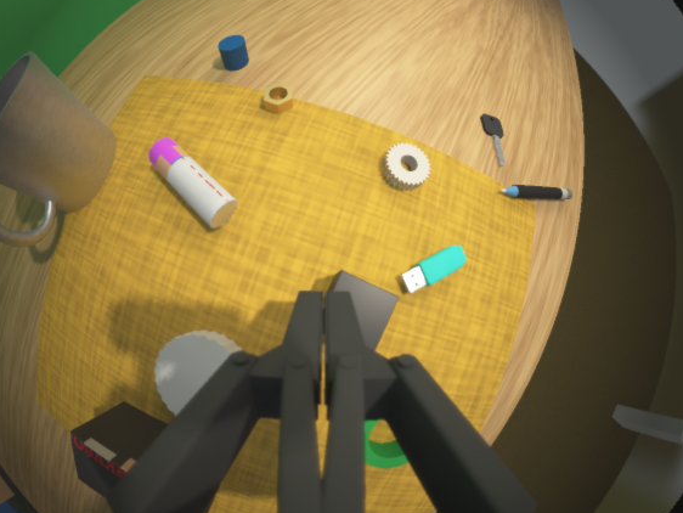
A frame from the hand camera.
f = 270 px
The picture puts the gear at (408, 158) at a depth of 6.4 inches.
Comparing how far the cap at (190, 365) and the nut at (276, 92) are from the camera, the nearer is the cap.
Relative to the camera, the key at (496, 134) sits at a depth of 7.2 inches.
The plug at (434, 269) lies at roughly 5.9 inches from the camera.
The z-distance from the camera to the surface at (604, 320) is 48.6 inches.
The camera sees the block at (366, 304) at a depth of 4.8 inches.
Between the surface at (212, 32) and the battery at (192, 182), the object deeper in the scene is the surface at (212, 32).
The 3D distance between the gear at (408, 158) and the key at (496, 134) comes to 3.9 inches.
